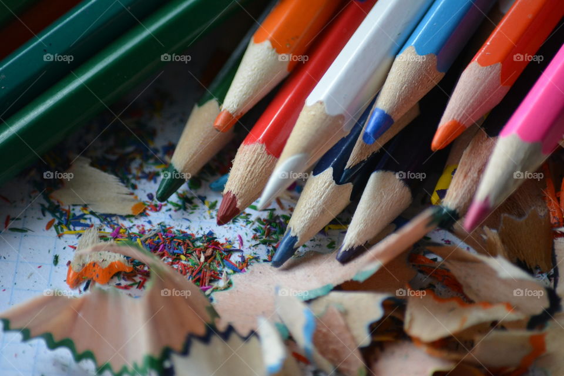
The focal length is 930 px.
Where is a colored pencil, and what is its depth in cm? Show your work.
Pixel: (394, 179)
Edges: (343, 262), (443, 93)
Span in pixels = √((443 - 343)² + (262 - 93)²) = 196 px
True span ≈ 3.5 cm
Distance = focal length · true span / span in pixels = 930 · 3.5 / 196 = 16.6 cm
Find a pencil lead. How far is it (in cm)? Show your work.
Pixel: (282, 178)
Edges: (258, 206), (304, 154)
Span in pixels = √((304 - 258)² + (206 - 154)²) = 69 px
True span ≈ 1.1 cm
Distance = focal length · true span / span in pixels = 930 · 1.1 / 69 = 14.8 cm
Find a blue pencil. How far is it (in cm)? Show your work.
Pixel: (324, 194)
Edges: (278, 266), (369, 107)
Span in pixels = √((369 - 278)² + (266 - 107)²) = 183 px
True span ≈ 3.2 cm
Distance = focal length · true span / span in pixels = 930 · 3.2 / 183 = 16.3 cm
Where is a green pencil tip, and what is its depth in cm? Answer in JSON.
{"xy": [169, 183], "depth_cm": 17.3}
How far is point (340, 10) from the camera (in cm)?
16.9
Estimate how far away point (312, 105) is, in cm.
15.5
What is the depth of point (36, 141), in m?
0.169
